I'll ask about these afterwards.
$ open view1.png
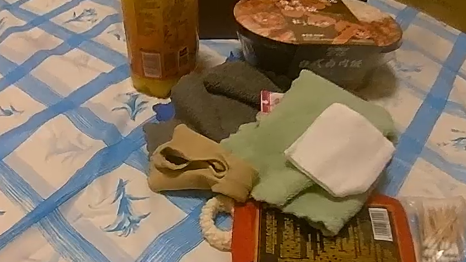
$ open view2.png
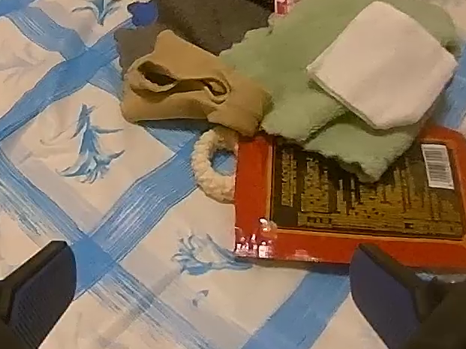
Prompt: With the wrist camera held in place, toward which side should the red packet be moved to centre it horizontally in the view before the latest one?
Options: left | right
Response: left

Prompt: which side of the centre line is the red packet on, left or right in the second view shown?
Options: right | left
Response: right

